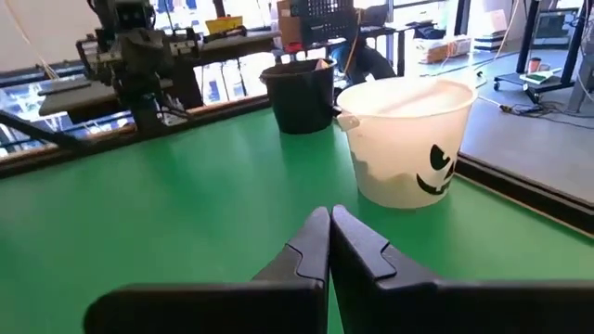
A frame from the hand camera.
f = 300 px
Q: Let's figure out how wide the black bucket at (300, 84) is.
[A] 11.8 centimeters
[B] 6.8 centimeters
[C] 36.3 centimeters
[D] 20.7 centimeters
A: [A] 11.8 centimeters
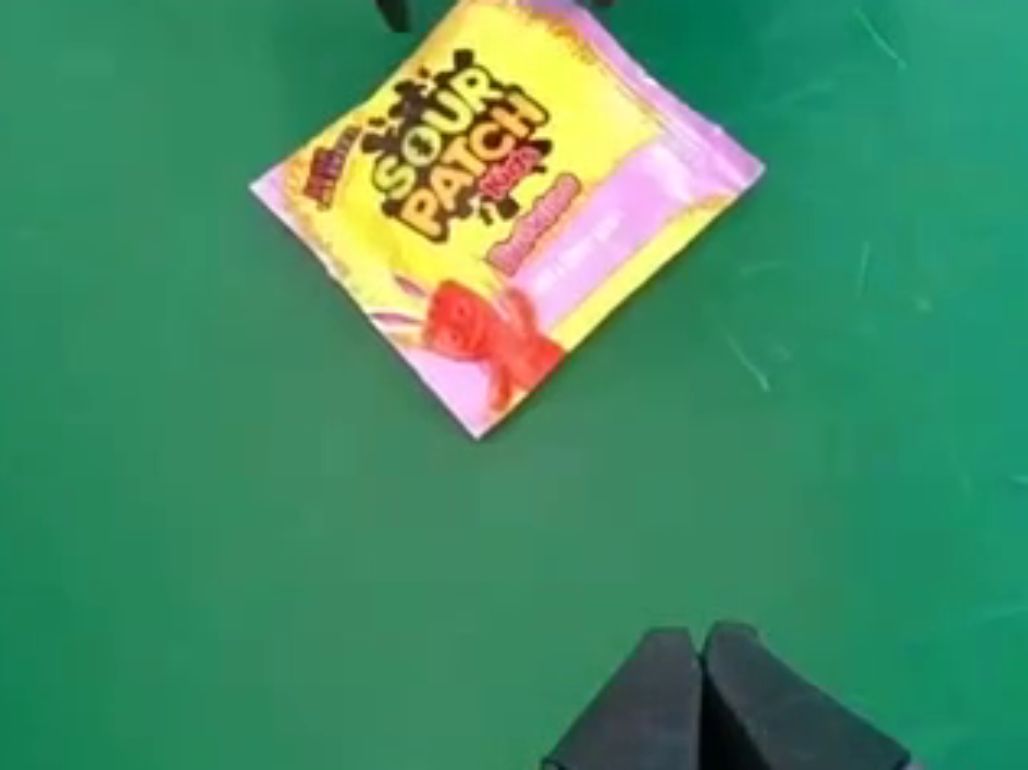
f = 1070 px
Q: Let's figure out how wide the candy packet at (507, 190) is.
[A] 5.6 centimeters
[B] 8.0 centimeters
[C] 2.7 centimeters
[D] 3.9 centimeters
A: [B] 8.0 centimeters
